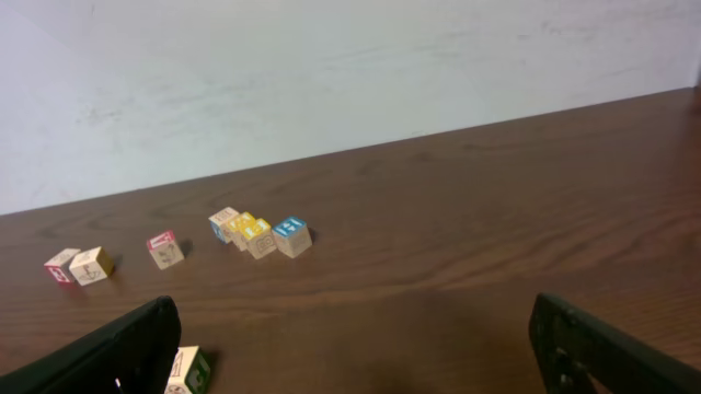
**Could you estimate how far pixel (585, 62) is from the camera? [centimetres]**
Looks like 55.4 cm.

**Can you tell me which is farther away, pixel (514, 189) or pixel (412, 116)?**
Pixel (412, 116) sits farther back.

**So which is further, pixel (131, 157) or pixel (275, 278)?**
Looks like pixel (131, 157).

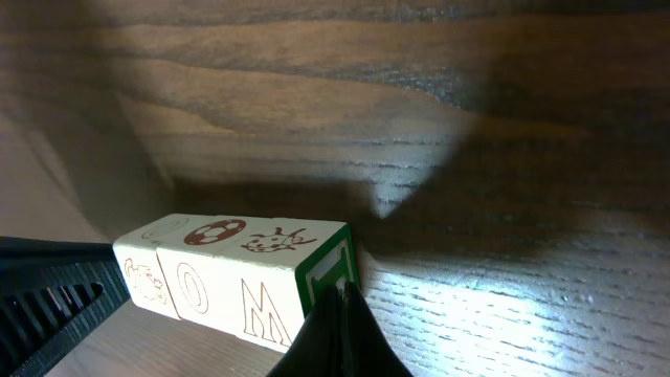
**Could you estimate how far pixel (535, 15) is from the camera? [centimetres]**
Looks like 6.7 cm.

**Can you tell me which is farther away, pixel (98, 219) or pixel (282, 217)?**
Pixel (98, 219) sits farther back.

**So which is further, pixel (378, 316) or pixel (34, 150)?**
Looks like pixel (34, 150).

